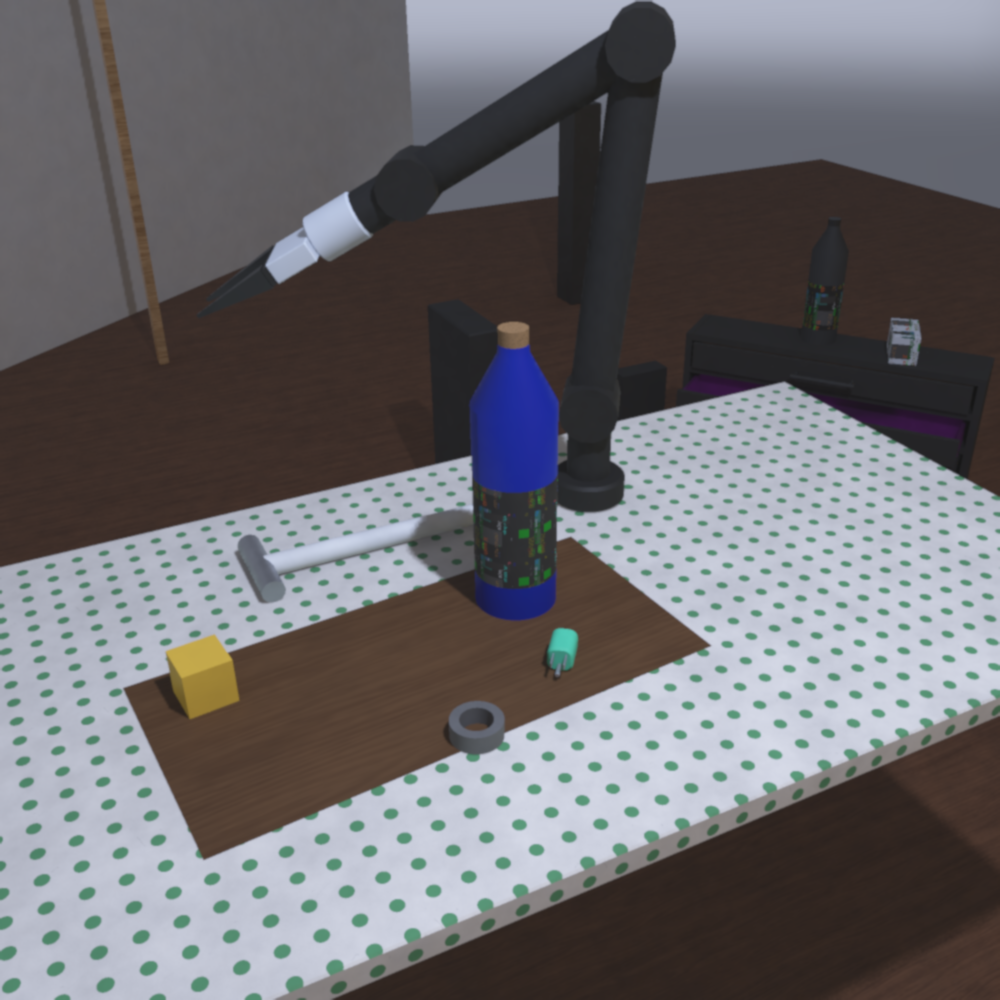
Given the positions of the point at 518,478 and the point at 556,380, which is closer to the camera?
the point at 518,478

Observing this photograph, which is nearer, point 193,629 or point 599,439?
point 193,629

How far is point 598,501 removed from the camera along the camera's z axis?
52.50 inches

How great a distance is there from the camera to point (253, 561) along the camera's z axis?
1.212 metres

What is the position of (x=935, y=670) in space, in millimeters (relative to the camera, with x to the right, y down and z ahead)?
(429, 168, 1065)

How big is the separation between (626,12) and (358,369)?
9.446 ft

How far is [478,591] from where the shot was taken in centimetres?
116.0

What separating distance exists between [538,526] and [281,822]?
382 mm

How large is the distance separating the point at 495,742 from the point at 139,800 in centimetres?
31.1

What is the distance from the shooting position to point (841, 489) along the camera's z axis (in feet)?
4.548

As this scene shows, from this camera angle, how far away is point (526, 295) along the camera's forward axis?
14.945ft

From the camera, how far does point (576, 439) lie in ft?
4.272

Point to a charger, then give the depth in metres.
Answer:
[562,650], 1.058 metres

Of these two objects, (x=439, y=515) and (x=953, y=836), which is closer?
(x=439, y=515)

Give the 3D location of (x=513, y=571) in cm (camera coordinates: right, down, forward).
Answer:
(1.4, 7.4, 111.6)

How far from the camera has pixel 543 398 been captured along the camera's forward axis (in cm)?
104.4

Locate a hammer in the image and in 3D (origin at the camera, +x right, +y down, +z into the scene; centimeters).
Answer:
[341,547], at (-18.2, 5.5, 124.4)

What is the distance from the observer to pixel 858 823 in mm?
1966

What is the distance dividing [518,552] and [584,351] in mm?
288
